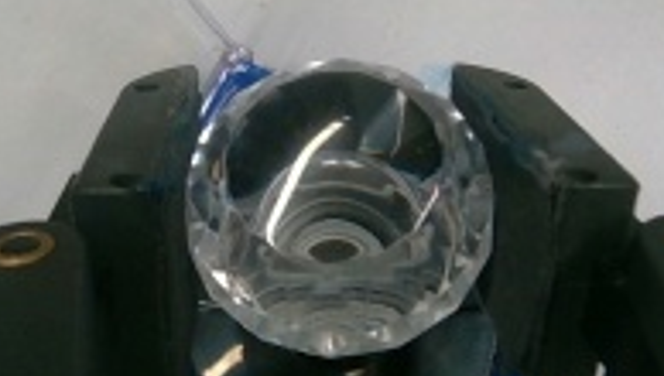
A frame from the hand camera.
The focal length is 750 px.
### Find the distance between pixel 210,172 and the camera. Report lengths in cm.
9.1 cm or so.

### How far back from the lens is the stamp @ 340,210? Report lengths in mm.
Somewhere near 100 mm.

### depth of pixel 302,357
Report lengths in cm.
10.9 cm.

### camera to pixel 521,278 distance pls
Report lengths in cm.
Close to 8.9 cm.

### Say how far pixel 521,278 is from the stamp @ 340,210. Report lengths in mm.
I get 25 mm.

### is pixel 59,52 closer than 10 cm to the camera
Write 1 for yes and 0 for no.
0

